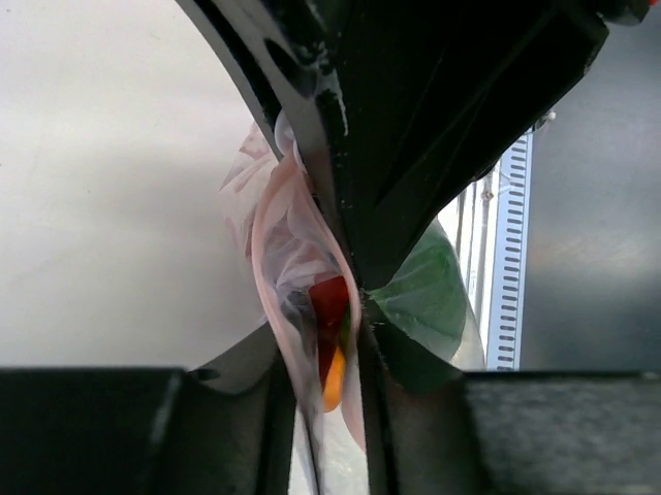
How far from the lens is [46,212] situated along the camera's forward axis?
15.34 inches

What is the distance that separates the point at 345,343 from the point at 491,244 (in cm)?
37.4

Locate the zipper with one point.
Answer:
(277, 221)

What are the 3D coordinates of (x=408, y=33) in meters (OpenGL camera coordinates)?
(0.010, 0.029, -0.056)

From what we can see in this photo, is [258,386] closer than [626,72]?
Yes

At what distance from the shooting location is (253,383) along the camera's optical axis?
69 mm

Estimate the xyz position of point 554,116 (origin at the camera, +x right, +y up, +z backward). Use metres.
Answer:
(0.271, 0.156, -0.491)

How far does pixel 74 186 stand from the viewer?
398 millimetres

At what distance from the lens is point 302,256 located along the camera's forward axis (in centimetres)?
10.6

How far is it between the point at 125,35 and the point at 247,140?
17.3 centimetres

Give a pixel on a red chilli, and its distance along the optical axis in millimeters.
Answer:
[331, 301], 121 millimeters

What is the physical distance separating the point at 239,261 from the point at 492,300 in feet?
0.915

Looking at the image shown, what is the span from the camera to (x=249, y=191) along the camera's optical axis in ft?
1.379

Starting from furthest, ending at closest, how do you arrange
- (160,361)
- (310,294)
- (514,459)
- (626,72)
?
(626,72) → (160,361) → (310,294) → (514,459)

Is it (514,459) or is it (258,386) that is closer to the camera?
(514,459)

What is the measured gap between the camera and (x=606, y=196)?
0.489m

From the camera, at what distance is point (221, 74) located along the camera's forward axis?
0.442m

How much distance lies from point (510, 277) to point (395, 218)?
16.26 inches

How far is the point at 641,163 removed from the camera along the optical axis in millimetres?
504
